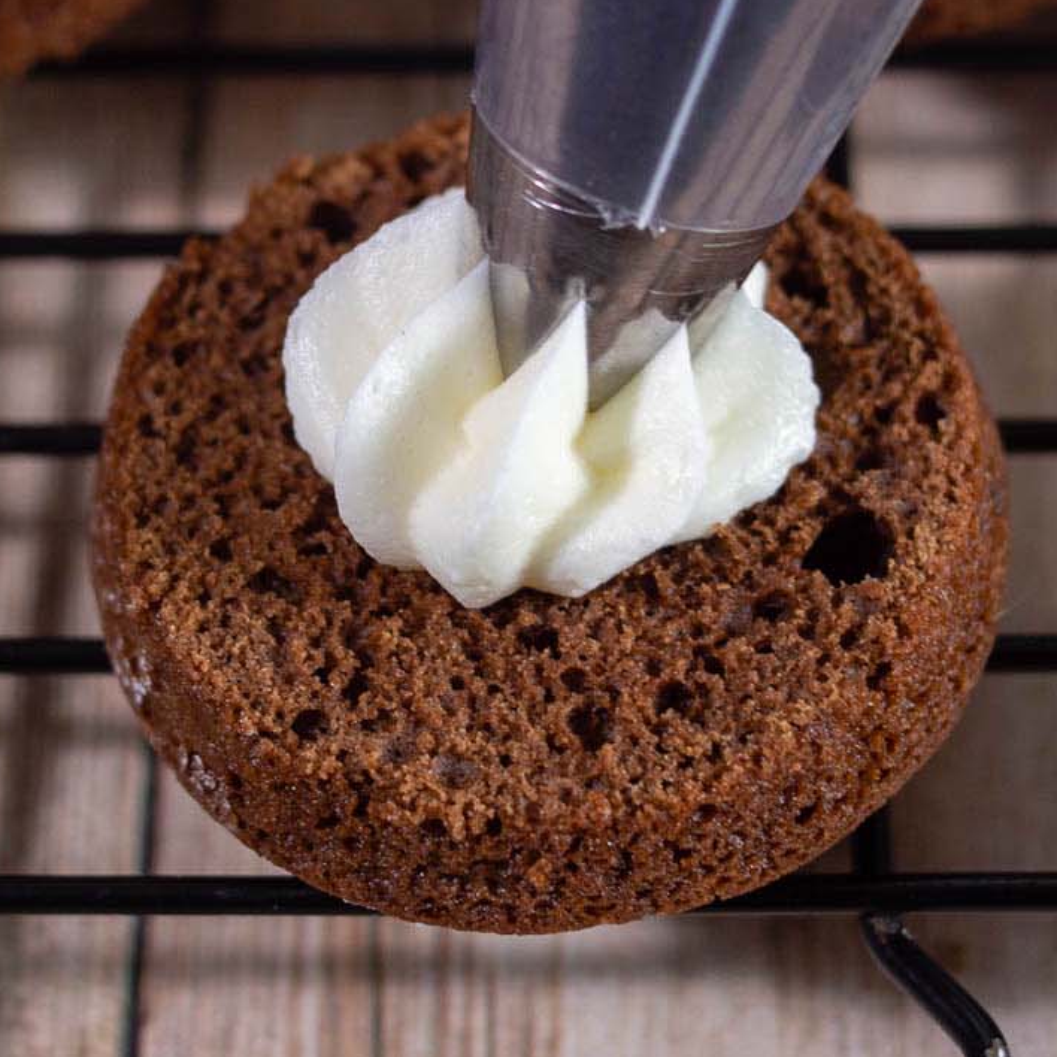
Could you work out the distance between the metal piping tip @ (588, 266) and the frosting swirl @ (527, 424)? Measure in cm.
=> 1.7
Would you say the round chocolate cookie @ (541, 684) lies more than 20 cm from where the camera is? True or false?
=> True.
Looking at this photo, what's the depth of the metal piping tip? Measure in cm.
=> 22.0
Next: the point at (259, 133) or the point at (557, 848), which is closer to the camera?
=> point at (557, 848)
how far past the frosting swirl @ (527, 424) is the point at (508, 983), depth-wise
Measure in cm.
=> 4.2
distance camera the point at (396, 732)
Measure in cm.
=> 24.0
